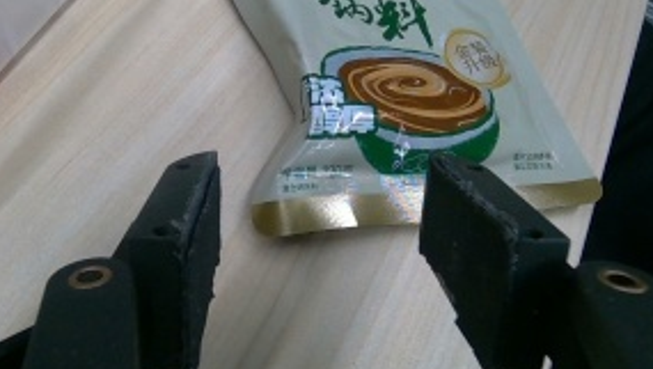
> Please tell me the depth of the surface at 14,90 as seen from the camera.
16.0 cm
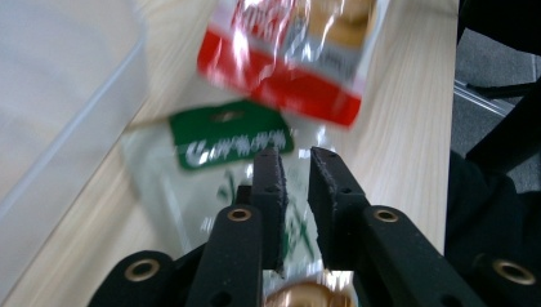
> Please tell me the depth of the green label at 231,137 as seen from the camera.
17.3 cm
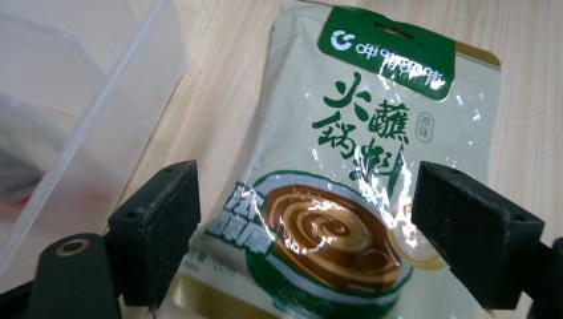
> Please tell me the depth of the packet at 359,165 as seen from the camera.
13.0 cm
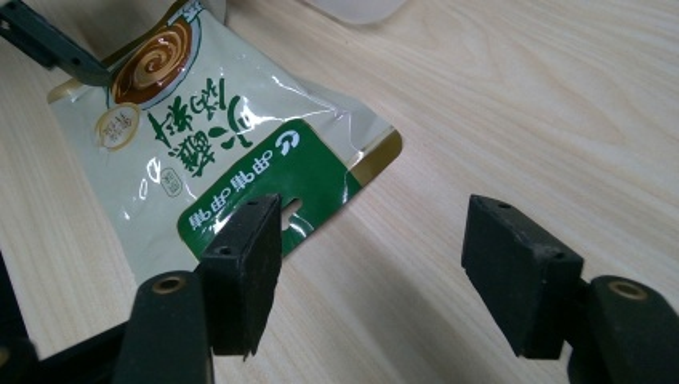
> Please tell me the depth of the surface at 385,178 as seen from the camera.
15.4 cm
